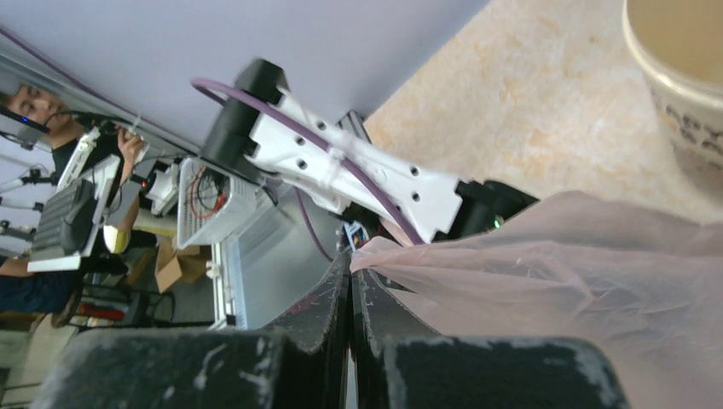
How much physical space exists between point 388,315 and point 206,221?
1.05m

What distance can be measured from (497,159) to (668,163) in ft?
0.70

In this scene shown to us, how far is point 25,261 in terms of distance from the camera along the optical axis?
2.20 meters

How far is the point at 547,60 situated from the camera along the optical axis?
58.9cm

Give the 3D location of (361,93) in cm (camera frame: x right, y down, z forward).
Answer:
(0.0, -26.5, 85.7)

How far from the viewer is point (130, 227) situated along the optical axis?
54.60 inches

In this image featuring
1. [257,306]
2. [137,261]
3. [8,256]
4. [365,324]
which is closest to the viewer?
[365,324]

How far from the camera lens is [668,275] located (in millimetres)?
250

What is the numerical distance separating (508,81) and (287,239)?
1.870 feet

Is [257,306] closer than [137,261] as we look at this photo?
Yes

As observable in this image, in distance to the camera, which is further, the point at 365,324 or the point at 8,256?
the point at 8,256

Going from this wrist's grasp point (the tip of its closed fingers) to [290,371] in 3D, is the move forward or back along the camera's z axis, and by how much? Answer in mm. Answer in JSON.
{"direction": "back", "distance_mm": 110}

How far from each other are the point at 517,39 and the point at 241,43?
19.76 inches

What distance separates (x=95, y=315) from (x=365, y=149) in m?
3.45

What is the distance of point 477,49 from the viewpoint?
0.70 meters

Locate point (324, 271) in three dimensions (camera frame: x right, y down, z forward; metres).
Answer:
(-0.076, 0.131, 0.751)

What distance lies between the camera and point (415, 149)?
0.71 meters

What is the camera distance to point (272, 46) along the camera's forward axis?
28.03 inches

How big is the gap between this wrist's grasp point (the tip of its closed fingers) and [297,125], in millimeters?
172

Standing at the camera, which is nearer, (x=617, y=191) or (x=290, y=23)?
(x=617, y=191)

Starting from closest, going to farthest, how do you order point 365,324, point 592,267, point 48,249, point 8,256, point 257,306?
point 365,324 < point 592,267 < point 48,249 < point 257,306 < point 8,256

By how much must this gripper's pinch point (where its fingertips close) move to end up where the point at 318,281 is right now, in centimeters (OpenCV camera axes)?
(-8.5, 13.2, 60.5)

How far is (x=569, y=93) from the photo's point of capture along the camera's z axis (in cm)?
54.6

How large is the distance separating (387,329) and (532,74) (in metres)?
0.64

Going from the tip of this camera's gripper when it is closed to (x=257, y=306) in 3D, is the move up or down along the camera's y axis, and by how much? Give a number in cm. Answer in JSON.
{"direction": "down", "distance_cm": 21.1}

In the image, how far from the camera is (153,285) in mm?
3046

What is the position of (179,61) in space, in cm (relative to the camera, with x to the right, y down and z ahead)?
(-33.8, -27.0, 67.8)
